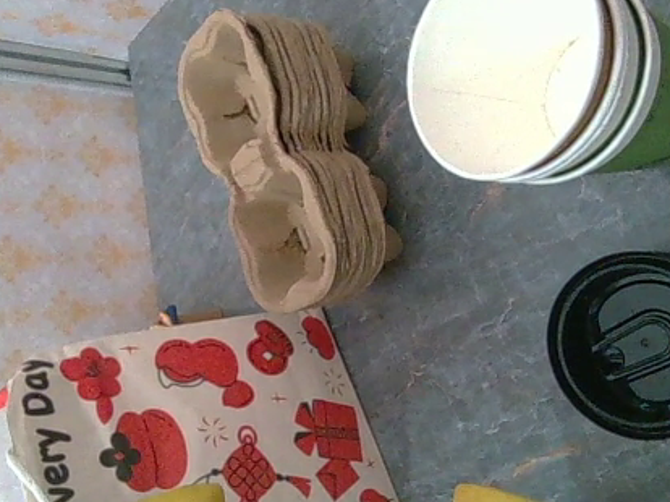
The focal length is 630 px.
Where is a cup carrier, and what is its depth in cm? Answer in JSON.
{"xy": [292, 162], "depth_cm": 41.8}
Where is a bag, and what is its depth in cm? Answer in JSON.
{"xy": [219, 428], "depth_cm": 43.8}
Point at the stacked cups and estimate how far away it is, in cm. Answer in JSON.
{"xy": [526, 55], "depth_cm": 22.8}
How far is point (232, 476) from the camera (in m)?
0.425
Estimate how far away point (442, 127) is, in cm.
25.9
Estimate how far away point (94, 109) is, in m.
0.894
